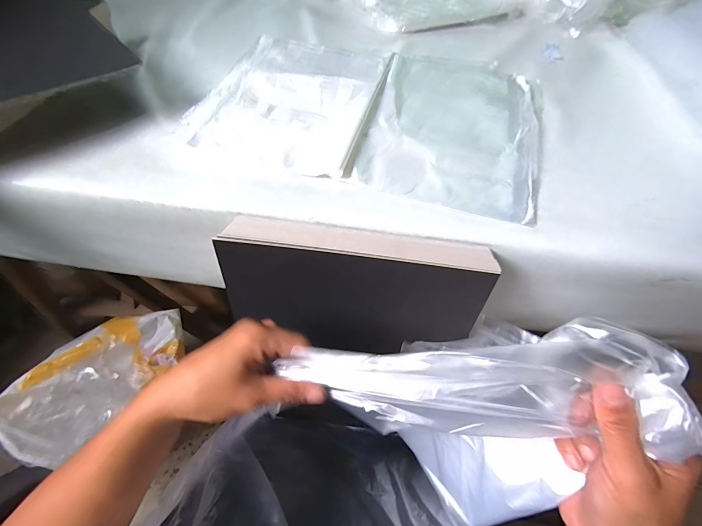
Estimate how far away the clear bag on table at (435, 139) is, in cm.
41.4
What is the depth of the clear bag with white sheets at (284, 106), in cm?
43.6
